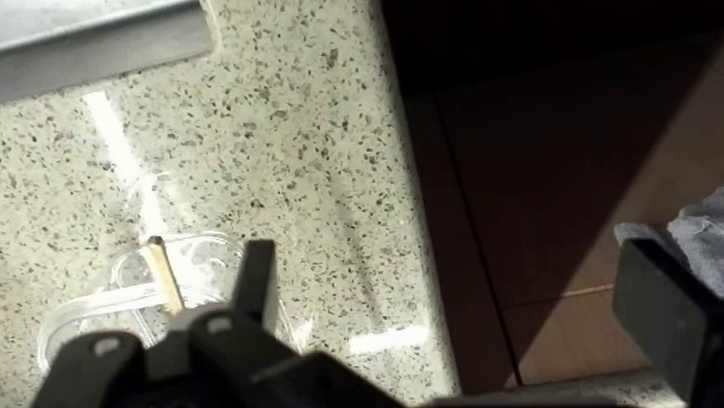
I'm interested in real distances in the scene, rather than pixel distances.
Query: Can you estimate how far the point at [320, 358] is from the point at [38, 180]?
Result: Somewhere around 13.7 in.
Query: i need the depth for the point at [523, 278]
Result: The depth is 26.7 in.
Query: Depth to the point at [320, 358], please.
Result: It's roughly 3.9 in from the lens.
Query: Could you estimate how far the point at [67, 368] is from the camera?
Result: Roughly 3.9 in from the viewpoint.
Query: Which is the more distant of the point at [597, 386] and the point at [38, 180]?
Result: It's the point at [597, 386].
